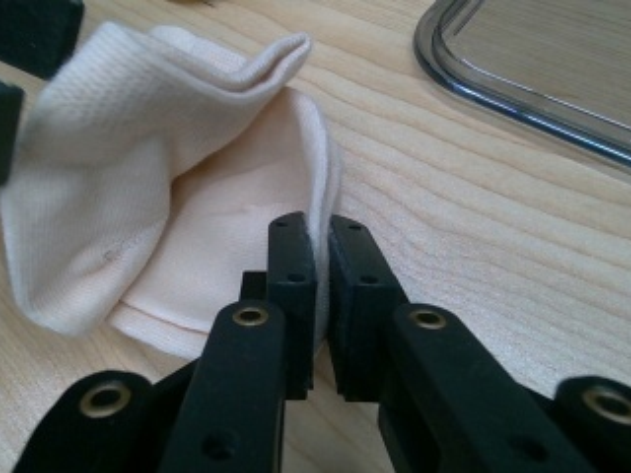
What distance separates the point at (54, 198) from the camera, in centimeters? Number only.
7.6
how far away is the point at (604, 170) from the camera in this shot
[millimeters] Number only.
128
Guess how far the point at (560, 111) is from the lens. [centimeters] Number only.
13.7
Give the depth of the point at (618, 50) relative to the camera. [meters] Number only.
0.149
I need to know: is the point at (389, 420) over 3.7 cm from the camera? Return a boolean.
true
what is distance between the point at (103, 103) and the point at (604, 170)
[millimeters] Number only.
131
